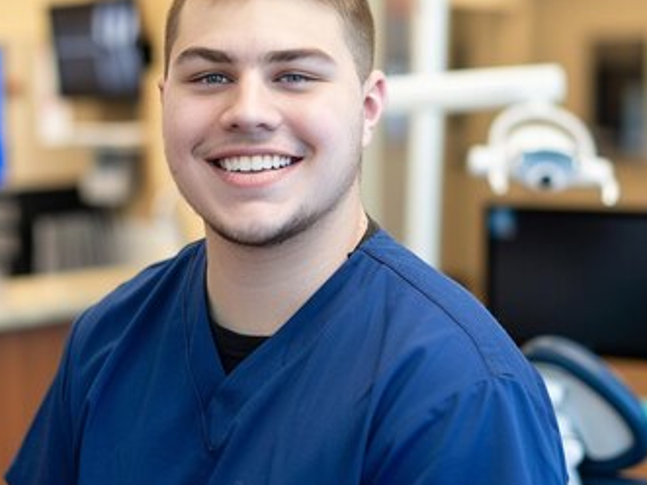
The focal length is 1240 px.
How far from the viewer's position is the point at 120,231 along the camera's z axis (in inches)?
174

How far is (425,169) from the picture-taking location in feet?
6.72

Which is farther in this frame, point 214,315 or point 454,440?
point 214,315

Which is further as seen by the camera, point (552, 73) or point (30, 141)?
point (30, 141)

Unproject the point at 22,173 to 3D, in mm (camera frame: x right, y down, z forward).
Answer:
(-1089, -251, 4426)

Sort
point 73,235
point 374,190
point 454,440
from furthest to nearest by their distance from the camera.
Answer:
1. point 73,235
2. point 374,190
3. point 454,440

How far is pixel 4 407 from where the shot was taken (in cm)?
275

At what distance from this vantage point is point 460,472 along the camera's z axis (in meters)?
1.04

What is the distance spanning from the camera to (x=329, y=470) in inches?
42.9

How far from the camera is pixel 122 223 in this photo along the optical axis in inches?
174

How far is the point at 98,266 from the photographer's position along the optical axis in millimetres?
4394

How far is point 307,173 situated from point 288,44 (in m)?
0.12

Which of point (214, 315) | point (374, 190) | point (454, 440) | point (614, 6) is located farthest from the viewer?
point (614, 6)

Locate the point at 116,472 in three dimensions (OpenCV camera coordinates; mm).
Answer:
(-206, 229, 1226)

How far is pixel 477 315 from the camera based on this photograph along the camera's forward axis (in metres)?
1.14

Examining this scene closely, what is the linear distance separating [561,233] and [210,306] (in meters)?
1.22

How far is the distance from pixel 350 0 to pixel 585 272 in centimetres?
129

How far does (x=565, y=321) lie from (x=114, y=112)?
7.67 ft

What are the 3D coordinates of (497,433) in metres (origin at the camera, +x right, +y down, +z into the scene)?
(0.14, 0.16, 1.05)

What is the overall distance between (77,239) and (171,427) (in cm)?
324

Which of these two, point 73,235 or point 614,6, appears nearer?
point 73,235

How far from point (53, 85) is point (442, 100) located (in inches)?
112

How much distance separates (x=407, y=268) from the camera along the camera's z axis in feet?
3.92
